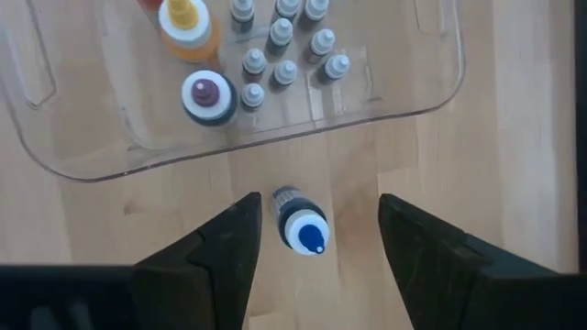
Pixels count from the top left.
Which one is less deep in the scene, the yellow-capped orange bottle at column 190, row 26 or the white cap at column 255, row 60? Tell me briefly. The yellow-capped orange bottle sits closer.
What's the white cap at column 255, row 60's width? Tell me briefly. My estimate is 1.8 cm.
